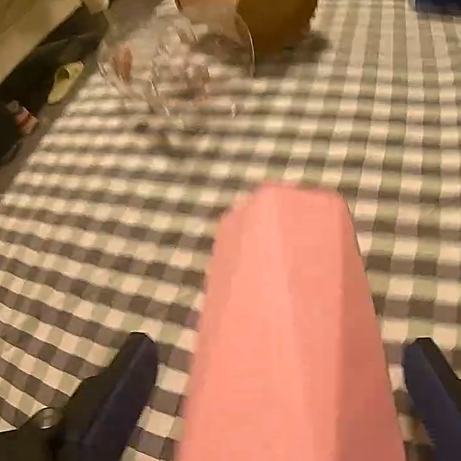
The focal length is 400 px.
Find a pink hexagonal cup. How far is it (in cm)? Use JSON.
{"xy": [287, 410], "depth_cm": 8.7}
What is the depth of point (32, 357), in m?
0.16
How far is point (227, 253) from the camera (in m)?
0.13
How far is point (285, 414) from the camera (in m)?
0.09
